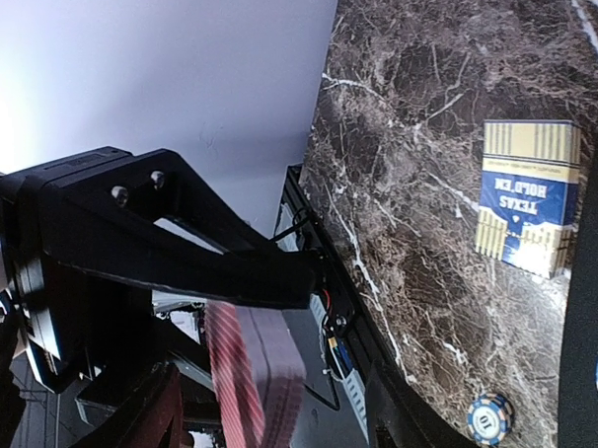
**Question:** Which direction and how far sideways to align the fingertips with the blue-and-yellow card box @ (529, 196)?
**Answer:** 5.9 in right

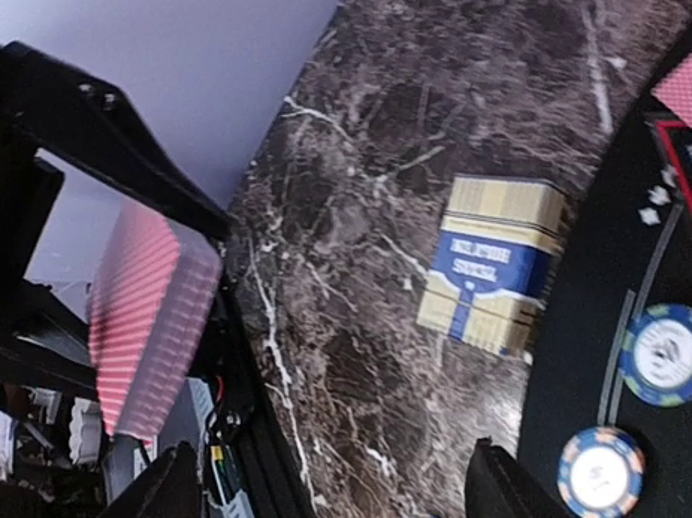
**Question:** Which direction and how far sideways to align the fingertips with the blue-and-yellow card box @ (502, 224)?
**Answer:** 3.5 in right

